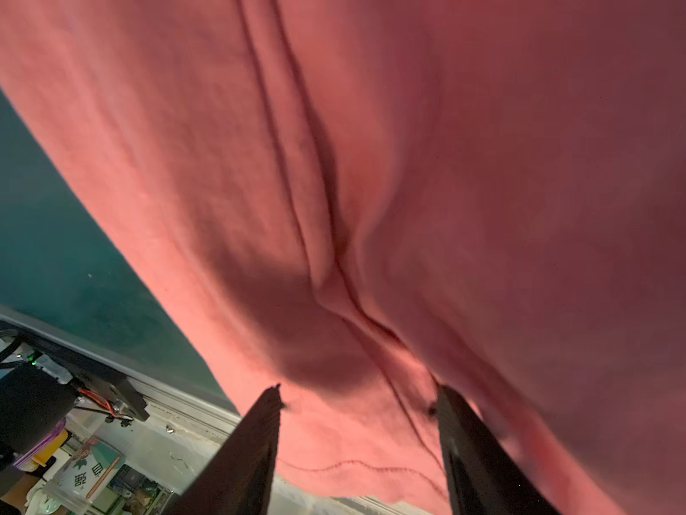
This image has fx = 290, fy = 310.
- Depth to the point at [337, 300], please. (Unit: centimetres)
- ~9.0 centimetres
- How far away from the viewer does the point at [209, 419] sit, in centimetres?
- ~22.8 centimetres
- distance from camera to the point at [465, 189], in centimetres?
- ~6.3 centimetres
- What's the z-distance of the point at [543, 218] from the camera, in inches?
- ~2.4 inches
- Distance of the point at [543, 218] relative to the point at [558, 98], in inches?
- ~0.9 inches
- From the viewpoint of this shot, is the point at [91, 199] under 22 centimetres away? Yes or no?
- yes
